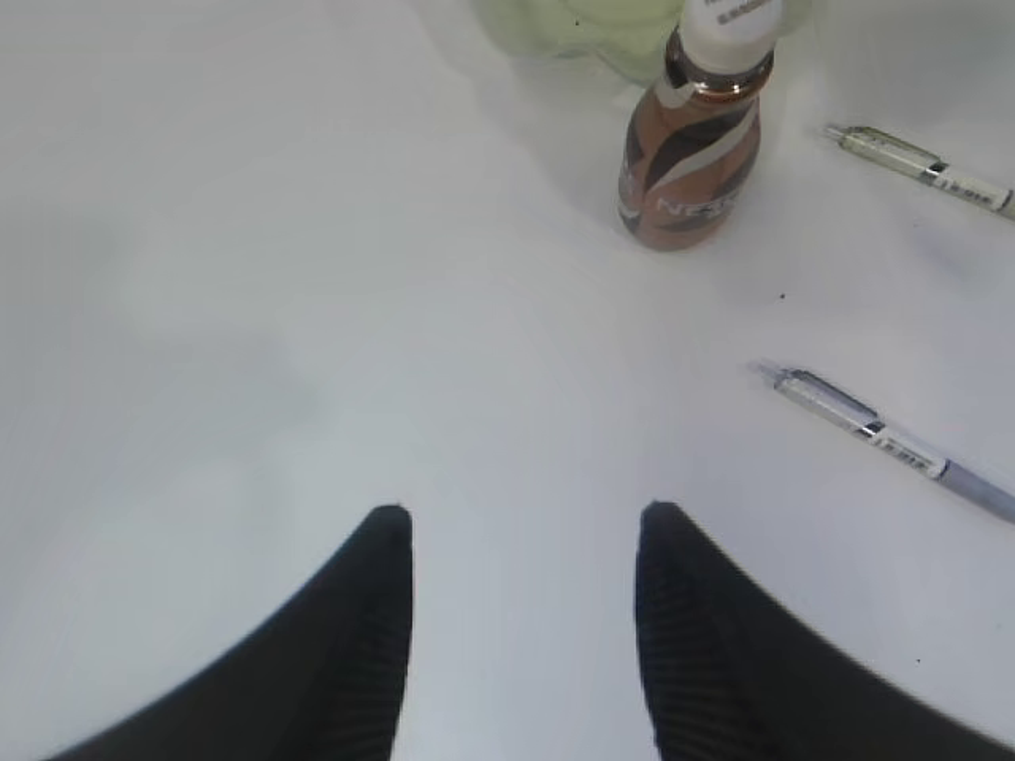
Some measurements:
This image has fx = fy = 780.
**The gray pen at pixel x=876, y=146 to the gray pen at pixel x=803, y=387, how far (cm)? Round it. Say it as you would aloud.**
Thirteen centimetres

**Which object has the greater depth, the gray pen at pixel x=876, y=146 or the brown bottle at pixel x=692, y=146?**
The gray pen

